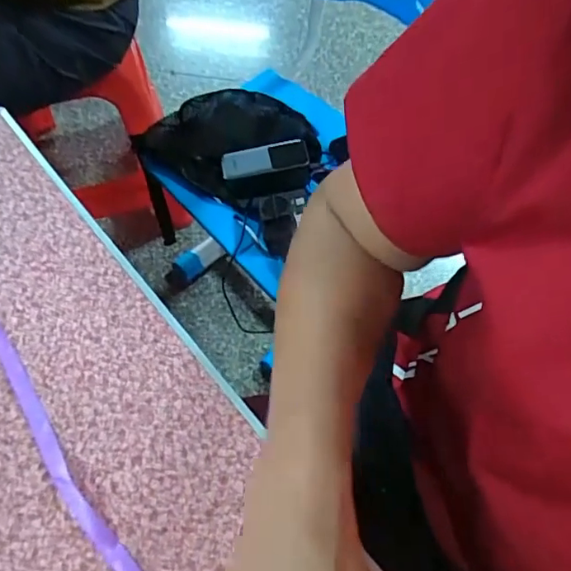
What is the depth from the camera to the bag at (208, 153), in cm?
84.3
